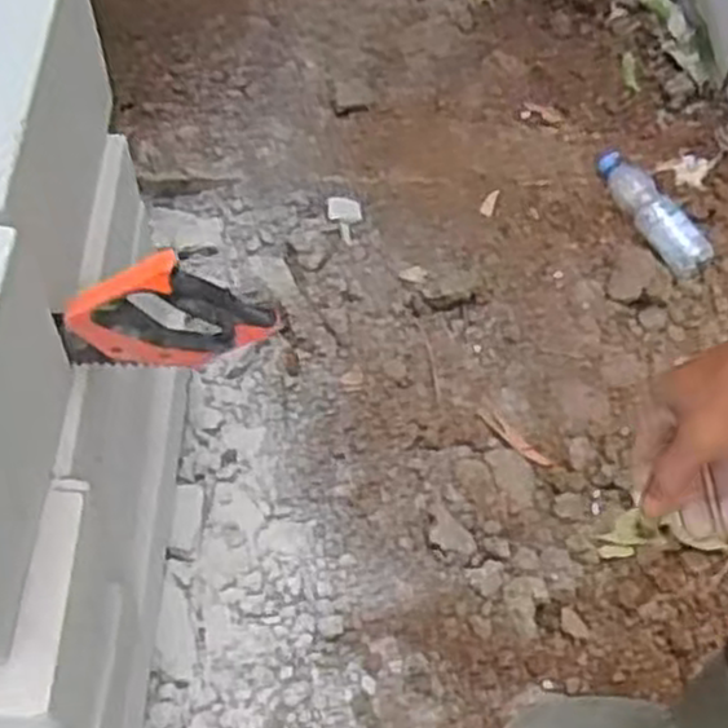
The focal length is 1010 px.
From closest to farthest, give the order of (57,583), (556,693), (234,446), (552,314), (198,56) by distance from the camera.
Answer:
1. (57,583)
2. (556,693)
3. (234,446)
4. (552,314)
5. (198,56)

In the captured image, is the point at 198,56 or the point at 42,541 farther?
the point at 198,56

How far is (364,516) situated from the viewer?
4.089 ft

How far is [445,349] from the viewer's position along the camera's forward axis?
141.3 centimetres

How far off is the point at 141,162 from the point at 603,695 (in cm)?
96.2

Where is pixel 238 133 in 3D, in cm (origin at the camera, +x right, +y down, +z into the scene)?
(-18.7, -34.3, 153.5)

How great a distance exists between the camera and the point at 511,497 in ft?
4.146

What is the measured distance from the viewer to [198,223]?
4.795ft

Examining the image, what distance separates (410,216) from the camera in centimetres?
150.8

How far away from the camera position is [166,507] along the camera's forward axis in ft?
3.958

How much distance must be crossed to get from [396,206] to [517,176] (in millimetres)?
202

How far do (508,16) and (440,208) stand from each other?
1.533 feet

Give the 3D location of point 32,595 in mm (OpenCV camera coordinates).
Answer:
(-248, 174, 761)

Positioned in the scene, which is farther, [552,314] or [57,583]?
[552,314]

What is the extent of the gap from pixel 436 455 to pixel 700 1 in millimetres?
987

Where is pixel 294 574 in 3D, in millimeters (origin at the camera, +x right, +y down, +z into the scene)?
(-83, 253, 1206)

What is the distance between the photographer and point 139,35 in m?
1.634

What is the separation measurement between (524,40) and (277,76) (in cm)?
42.9

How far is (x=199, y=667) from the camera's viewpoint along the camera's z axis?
1.139 meters

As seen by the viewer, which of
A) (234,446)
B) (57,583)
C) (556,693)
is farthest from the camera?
(234,446)

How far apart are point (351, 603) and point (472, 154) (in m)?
0.749

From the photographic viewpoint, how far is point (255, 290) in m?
1.404

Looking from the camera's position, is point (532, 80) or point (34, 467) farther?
point (532, 80)
